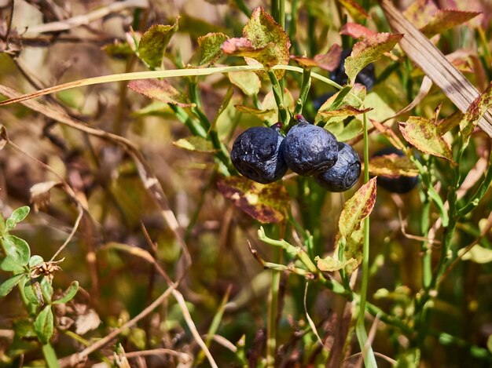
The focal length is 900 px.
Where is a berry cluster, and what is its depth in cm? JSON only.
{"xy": [296, 156], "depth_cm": 11.9}
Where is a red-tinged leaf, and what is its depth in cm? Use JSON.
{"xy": [256, 198], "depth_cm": 14.2}
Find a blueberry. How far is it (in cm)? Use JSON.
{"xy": [309, 148], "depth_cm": 11.8}
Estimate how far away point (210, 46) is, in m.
0.130
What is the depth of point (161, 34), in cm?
13.3
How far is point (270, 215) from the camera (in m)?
0.141
